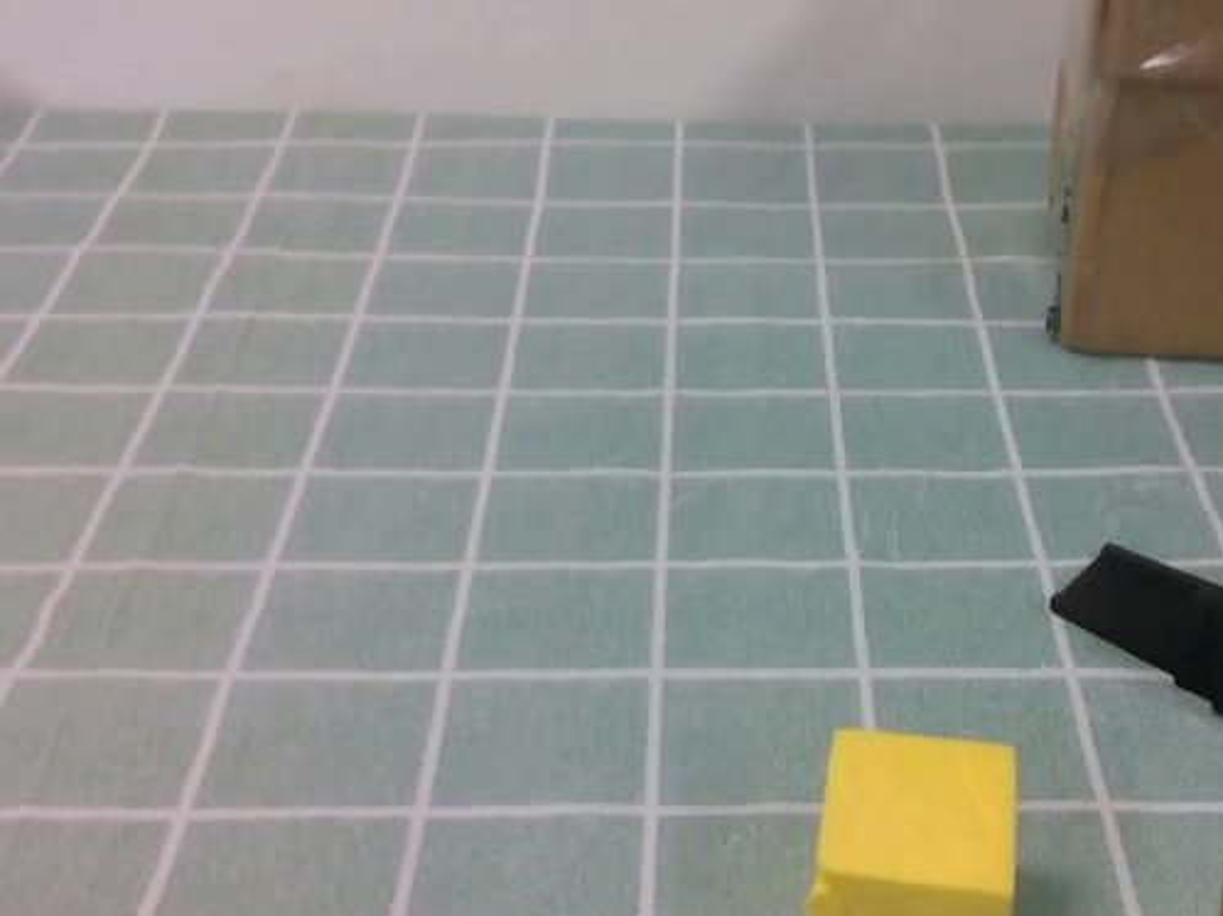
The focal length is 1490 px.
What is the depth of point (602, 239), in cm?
50.2
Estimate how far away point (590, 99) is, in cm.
57.5
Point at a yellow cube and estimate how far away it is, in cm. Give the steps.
Location: (914, 885)
Edges: (818, 850), (1012, 879)
Size in the image = √((1012 − 818)² + (879 − 850)²) = 196 px
Actual size ≈ 3.4 cm
Depth = focal length × actual size / size in the image = 1490 × 3.4 / 196 = 25.8 cm
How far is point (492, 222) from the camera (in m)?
0.511
